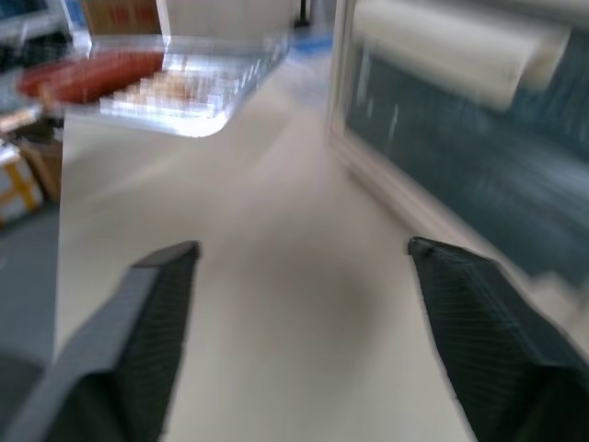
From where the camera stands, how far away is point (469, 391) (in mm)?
71

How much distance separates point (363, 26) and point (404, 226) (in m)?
0.175

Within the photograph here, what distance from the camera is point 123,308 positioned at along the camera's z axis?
2.54 inches

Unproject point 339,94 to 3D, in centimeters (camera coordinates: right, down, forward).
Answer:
(4.7, -12.0, 34.5)

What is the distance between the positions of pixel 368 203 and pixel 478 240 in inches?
4.82

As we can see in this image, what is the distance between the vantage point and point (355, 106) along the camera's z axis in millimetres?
346

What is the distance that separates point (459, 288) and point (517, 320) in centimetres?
1.3

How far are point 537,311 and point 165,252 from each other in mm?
80

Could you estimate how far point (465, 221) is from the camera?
267mm

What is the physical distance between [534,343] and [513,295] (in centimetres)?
1.1

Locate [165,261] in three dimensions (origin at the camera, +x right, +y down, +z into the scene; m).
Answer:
(-0.027, 0.009, 0.078)

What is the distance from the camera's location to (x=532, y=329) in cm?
6.1

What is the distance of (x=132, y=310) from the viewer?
64 mm

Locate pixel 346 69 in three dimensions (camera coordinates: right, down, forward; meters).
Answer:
(0.052, -0.138, 0.329)

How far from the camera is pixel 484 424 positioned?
0.067 metres

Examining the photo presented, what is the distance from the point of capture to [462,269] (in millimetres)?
75

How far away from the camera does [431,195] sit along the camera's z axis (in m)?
0.293
